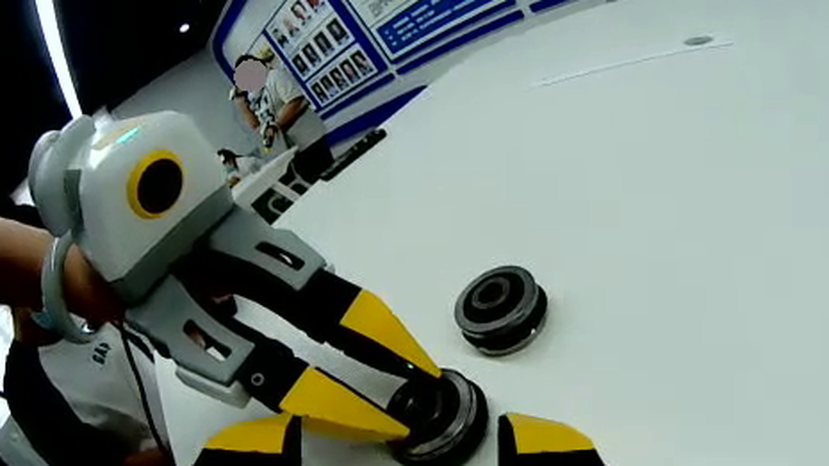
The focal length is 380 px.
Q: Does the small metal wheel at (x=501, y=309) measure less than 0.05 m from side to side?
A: yes
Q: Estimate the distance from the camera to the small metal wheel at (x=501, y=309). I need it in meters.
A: around 0.157 m
